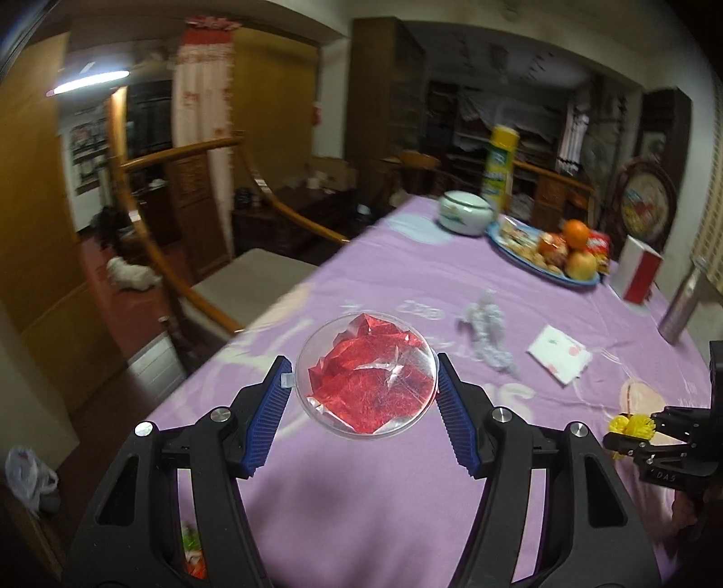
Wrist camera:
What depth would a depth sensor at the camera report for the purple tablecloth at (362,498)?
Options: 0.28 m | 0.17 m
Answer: 0.17 m
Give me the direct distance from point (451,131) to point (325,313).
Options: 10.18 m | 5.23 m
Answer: 5.23 m
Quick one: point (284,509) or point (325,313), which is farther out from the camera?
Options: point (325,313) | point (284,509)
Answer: point (325,313)
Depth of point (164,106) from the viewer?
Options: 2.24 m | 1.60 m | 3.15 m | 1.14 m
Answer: 2.24 m
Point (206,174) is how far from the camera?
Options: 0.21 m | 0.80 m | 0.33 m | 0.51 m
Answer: 0.80 m
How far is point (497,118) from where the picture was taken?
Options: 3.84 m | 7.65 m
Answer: 3.84 m
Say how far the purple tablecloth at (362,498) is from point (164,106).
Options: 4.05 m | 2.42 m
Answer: 4.05 m
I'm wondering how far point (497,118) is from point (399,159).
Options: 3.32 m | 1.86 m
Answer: 3.32 m
